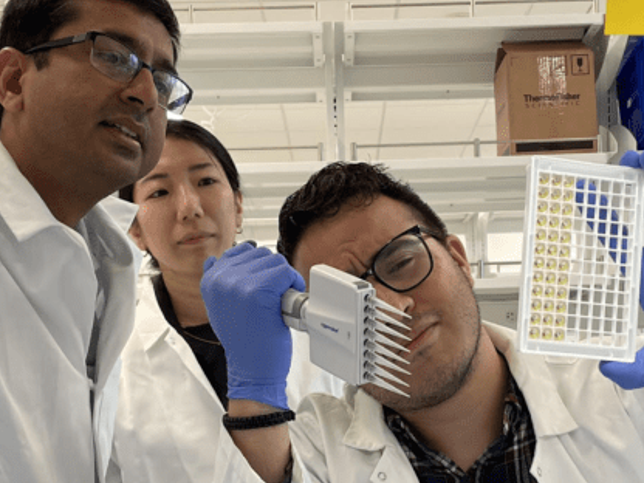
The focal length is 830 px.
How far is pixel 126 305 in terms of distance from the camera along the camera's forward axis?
4.42 feet

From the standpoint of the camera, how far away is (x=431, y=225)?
1588 millimetres

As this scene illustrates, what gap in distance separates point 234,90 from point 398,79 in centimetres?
60

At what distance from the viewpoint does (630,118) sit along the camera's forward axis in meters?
2.77

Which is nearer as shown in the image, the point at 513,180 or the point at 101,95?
the point at 101,95

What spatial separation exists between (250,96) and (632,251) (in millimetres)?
2257

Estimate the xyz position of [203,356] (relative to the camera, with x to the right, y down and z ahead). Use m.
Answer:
(-0.26, 0.25, 1.83)

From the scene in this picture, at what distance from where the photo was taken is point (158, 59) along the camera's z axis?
4.14 feet

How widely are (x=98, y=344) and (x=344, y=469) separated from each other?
19.1 inches

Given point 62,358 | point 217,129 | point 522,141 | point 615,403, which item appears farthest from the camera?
point 217,129

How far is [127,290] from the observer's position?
1370mm

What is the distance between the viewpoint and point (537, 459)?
138 cm

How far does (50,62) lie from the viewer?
1205 mm

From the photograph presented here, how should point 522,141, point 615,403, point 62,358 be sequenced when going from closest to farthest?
point 62,358
point 615,403
point 522,141

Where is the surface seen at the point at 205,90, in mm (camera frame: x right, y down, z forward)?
(-422, -545, 3018)

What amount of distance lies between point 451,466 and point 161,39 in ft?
2.85

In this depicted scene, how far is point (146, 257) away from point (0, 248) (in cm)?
94

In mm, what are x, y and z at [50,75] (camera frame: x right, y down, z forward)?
(-391, -239, 1201)

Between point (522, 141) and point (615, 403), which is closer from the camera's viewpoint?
point (615, 403)

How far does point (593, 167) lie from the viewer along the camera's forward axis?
1049 millimetres

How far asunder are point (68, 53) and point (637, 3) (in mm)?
815

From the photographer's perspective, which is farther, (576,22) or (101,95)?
(576,22)

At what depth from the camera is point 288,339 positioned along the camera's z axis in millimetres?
1195
